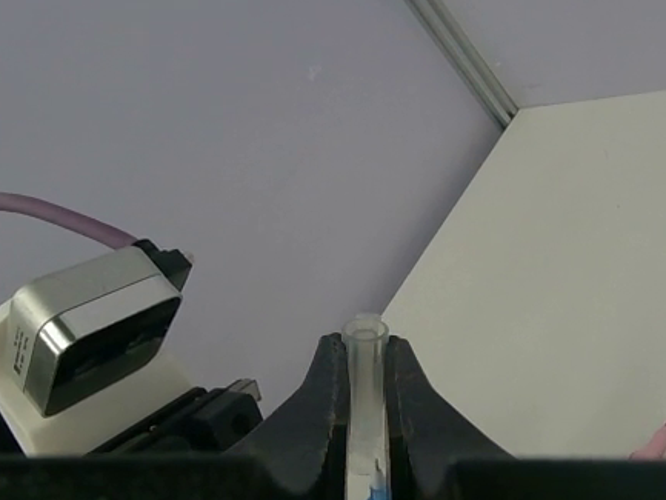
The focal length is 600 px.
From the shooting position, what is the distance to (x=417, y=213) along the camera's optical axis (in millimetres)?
886

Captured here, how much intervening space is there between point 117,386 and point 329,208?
0.625 m

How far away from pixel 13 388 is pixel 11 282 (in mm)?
511

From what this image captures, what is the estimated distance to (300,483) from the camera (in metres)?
0.063

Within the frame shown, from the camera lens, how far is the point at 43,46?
63.0cm

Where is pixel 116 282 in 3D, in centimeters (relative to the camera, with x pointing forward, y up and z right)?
(17.9, -1.0, -6.3)

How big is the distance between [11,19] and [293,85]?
1.001 feet

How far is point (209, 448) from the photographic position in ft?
0.643

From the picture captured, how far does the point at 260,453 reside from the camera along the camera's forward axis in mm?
79

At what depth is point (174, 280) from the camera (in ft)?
0.645

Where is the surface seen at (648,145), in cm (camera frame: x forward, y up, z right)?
(67.0, 12.1, 36.2)

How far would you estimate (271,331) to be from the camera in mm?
785

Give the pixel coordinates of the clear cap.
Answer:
(366,353)

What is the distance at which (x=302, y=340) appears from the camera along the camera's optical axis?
80.9 centimetres

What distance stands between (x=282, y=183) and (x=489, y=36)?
1.168ft

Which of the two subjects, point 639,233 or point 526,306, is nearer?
point 639,233

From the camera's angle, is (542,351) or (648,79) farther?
(648,79)

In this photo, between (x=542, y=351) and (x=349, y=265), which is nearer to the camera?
(x=542, y=351)
